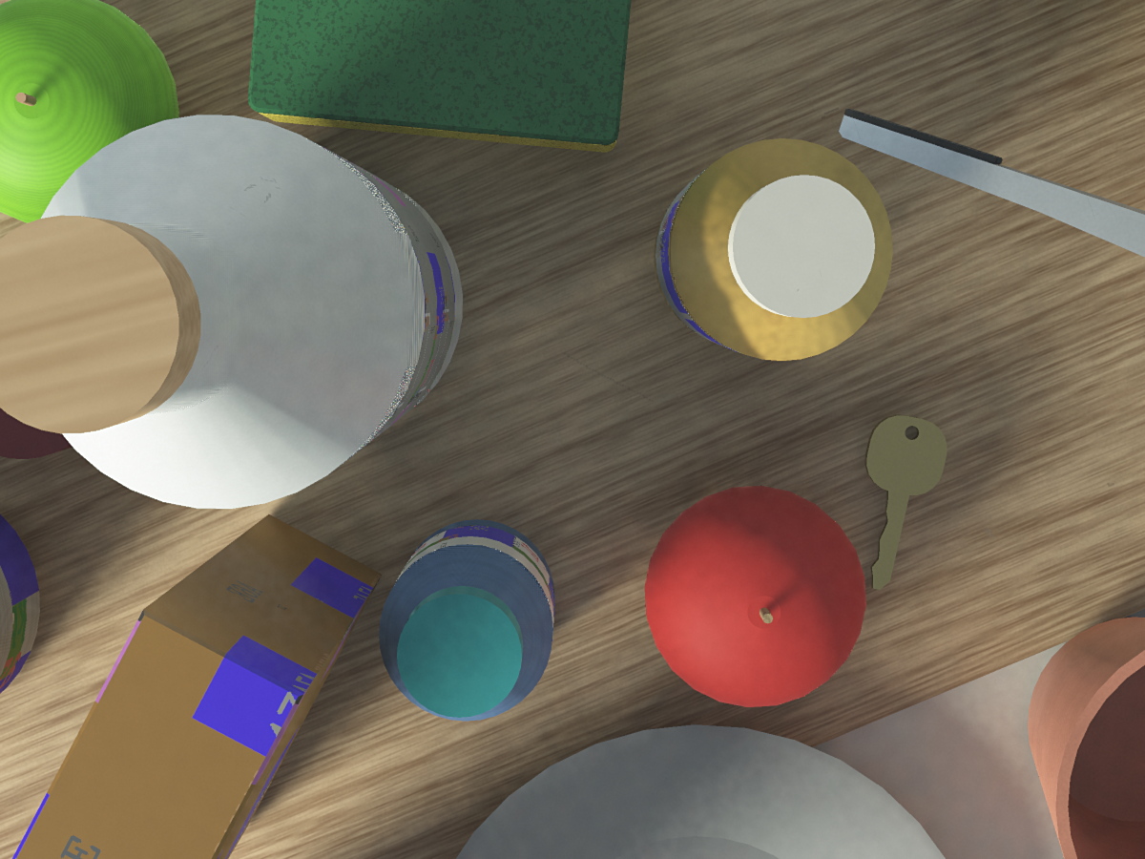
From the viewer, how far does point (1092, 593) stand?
0.59m

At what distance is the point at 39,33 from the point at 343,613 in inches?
6.57

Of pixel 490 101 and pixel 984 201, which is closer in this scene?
pixel 490 101

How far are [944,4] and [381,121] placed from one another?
16.3 centimetres

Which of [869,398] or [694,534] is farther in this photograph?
[869,398]

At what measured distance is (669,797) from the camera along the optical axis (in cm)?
58.2

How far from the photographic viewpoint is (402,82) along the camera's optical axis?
54.2cm

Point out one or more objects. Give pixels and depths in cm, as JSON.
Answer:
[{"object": "box", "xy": [203, 702], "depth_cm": 41.5}]

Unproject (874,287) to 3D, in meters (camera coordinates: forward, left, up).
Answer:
(0.472, -0.069, 0.032)

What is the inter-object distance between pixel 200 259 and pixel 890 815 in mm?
324

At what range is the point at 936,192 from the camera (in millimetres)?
581

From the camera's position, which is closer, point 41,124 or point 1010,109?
point 41,124

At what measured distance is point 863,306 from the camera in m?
0.47

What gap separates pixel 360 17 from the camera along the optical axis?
54.1cm

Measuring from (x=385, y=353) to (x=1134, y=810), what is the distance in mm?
305

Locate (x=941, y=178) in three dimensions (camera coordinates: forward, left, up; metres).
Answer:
(0.580, -0.104, 0.071)

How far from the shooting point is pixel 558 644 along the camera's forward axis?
0.59m

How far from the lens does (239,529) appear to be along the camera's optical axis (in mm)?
587
